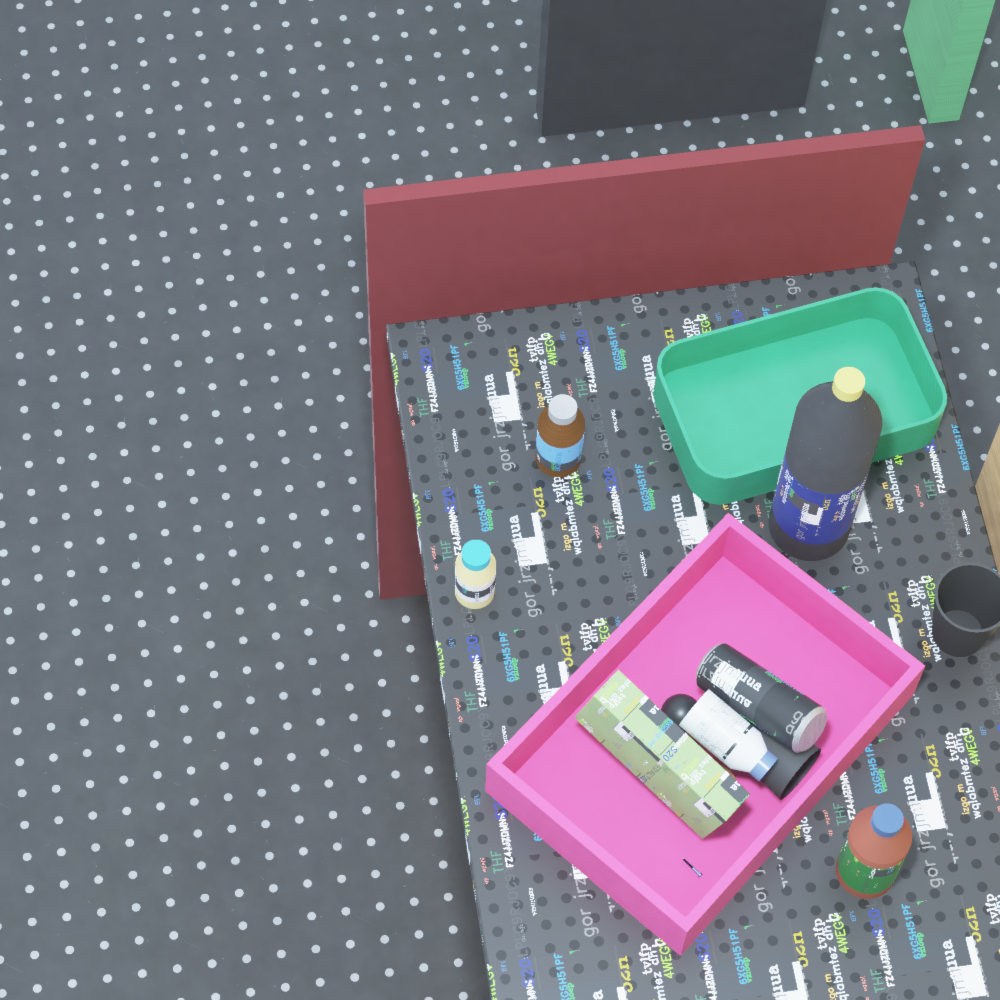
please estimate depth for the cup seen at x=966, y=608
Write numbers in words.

Two hundred eighty-one centimetres

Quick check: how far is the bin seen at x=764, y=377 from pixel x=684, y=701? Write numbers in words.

Forty-two centimetres

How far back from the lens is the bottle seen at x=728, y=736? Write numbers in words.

Two hundred sixty-four centimetres

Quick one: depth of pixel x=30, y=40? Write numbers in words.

Four hundred twenty-three centimetres

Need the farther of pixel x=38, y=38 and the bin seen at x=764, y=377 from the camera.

Pixel x=38, y=38

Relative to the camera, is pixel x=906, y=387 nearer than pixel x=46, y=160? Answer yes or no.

Yes

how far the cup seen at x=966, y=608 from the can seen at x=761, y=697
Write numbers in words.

Thirty centimetres

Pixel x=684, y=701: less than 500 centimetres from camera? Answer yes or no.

Yes

